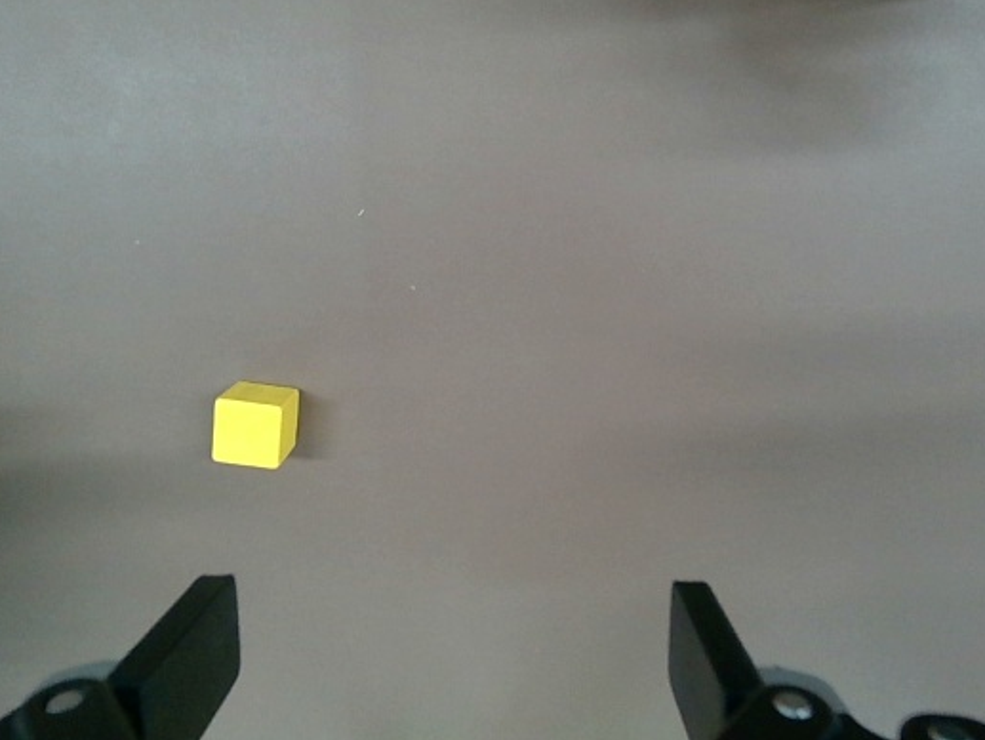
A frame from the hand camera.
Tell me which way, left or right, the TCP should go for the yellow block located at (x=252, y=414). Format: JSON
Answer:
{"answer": "left"}
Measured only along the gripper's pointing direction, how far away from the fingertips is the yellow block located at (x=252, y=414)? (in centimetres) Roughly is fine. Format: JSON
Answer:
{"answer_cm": 37}
